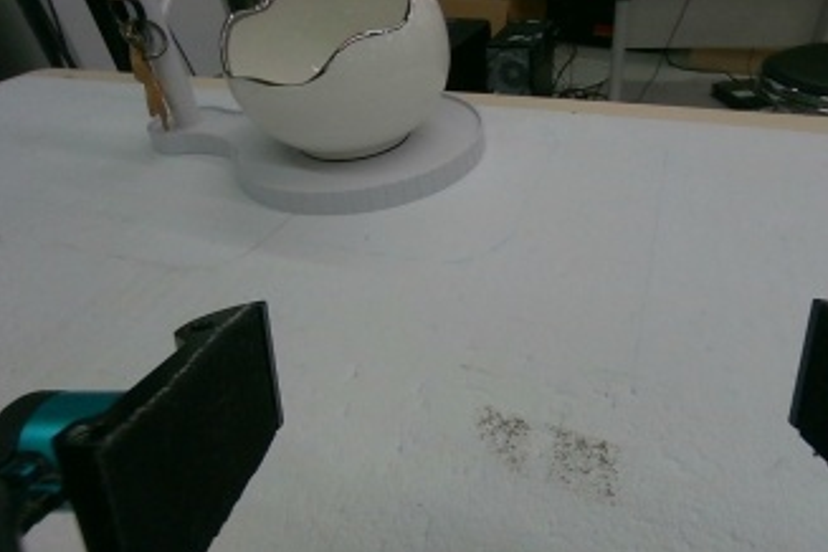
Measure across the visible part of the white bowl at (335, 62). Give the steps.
True size ~ 11.9 cm
Edge pixels: (229, 78), (444, 78)
Size in the image = 444 - 229 = 215 px
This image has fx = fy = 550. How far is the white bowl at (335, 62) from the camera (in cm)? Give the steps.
Distance from the camera = focal length * true size / size in the image = 550 * 11.9 / 215 = 30.4 cm
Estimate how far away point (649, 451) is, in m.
0.19
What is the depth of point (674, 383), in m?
0.21
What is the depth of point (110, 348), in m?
0.24
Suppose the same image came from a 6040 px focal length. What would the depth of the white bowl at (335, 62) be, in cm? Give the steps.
Distance from the camera = focal length * true size / size in the image = 6040 * 11.9 / 215 = 334.3 cm
